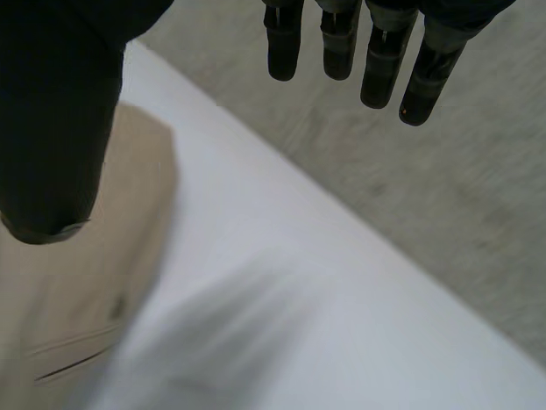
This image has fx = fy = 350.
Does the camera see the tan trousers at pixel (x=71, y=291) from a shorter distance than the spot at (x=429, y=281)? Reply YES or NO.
YES.
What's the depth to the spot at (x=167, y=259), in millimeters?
Estimated at 346 mm.
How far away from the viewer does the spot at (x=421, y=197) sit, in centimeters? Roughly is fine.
Approximately 64 cm.
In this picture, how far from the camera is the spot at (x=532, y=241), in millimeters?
Depth: 568 mm.
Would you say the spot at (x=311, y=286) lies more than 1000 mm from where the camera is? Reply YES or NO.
NO.
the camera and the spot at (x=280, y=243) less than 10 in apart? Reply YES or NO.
NO.
